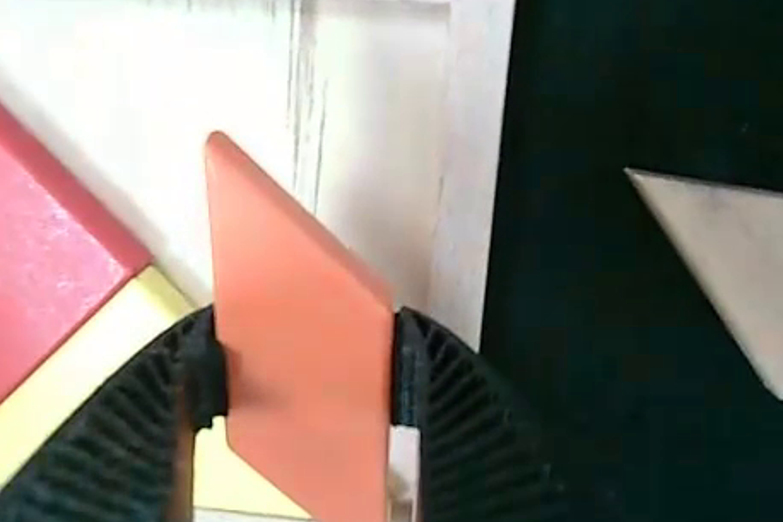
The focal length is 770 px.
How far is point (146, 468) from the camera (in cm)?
9.3
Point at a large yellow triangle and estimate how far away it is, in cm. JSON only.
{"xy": [58, 385], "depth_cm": 15.7}
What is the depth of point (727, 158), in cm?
12.9
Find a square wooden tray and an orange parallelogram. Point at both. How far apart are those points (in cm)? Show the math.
Square wooden tray: at (482, 110), depth: about 12.9 cm
Orange parallelogram: at (296, 295), depth: about 11.2 cm
Offset in the image plane: about 4.2 cm
Depth offset = 12.9 - 11.2 = 1.7 cm
Straight-line distance = sqrt(offset in the image plane^2 + depth offset^2) = sqrt(4.2^2 + 1.7^2) = 4.5 cm
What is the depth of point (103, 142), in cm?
14.0
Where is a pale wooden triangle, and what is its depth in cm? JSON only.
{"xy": [751, 262], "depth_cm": 12.9}
